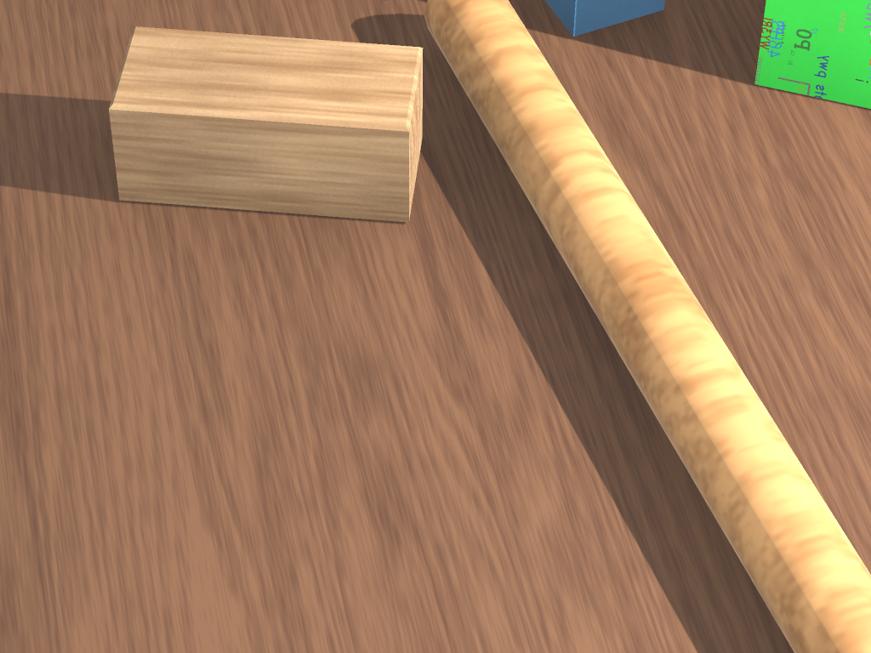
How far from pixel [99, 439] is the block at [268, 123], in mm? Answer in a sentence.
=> The direct distance between the block at [268, 123] and pixel [99, 439] works out to 100 mm.
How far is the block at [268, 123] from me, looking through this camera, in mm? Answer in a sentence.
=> The camera is separated from the block at [268, 123] by 661 mm.
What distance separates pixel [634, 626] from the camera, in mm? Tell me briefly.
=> The camera's distance to pixel [634, 626] comes out to 587 mm.
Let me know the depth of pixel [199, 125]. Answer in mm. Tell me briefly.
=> In camera coordinates, pixel [199, 125] has a depth of 664 mm.
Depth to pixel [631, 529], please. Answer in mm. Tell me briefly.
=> Measured from the camera, pixel [631, 529] is 607 mm away.
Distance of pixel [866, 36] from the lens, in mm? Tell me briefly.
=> From the lens, pixel [866, 36] is about 700 mm away.
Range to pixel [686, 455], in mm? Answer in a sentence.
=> From the look of it, pixel [686, 455] is 605 mm from the camera.
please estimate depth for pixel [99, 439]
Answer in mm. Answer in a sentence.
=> Relative to the camera, pixel [99, 439] sits at a depth of 627 mm.
